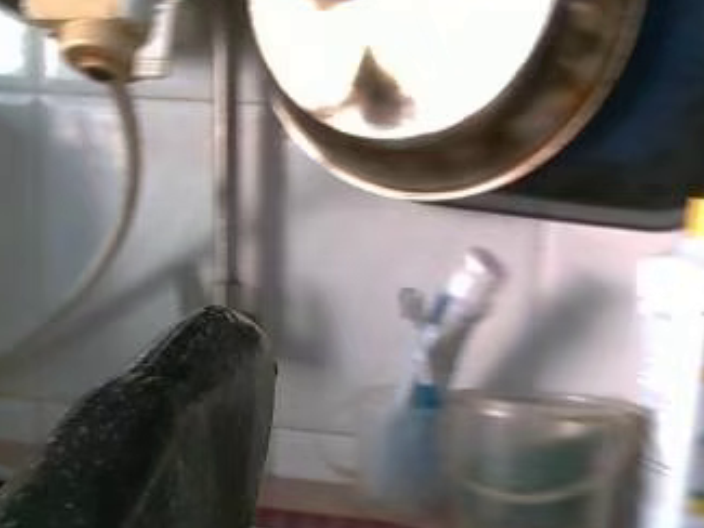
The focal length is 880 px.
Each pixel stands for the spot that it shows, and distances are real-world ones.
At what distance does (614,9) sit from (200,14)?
0.293 meters

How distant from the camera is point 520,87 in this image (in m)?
0.507

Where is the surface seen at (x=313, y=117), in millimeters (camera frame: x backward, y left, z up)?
(-578, 23, 95)

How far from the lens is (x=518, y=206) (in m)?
0.593

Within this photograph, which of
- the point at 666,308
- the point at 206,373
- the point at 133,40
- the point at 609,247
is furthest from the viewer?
the point at 609,247

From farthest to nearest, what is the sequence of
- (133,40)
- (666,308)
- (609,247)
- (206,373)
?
1. (609,247)
2. (666,308)
3. (133,40)
4. (206,373)

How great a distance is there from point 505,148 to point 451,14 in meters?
0.087

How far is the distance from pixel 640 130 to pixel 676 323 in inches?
4.85

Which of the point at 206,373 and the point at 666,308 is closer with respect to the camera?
the point at 206,373

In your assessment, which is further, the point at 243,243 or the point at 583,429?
the point at 243,243

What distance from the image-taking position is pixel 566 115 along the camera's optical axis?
52.5 cm

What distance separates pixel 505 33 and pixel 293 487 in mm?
351

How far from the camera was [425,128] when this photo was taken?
53.6 cm

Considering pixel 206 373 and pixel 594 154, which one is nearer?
pixel 206 373

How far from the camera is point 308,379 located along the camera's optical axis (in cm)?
65.2

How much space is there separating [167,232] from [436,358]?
0.235 meters

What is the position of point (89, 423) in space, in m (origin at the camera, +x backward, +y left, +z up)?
(-0.073, 0.021, -0.013)

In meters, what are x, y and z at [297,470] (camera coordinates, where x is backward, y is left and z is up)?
(-0.657, 0.039, -0.155)

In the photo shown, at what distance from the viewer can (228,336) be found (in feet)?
0.303

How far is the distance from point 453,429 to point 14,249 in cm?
37.8

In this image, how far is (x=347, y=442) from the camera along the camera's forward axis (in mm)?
645

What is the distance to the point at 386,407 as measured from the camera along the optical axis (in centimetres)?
57.4

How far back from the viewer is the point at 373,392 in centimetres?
61.2
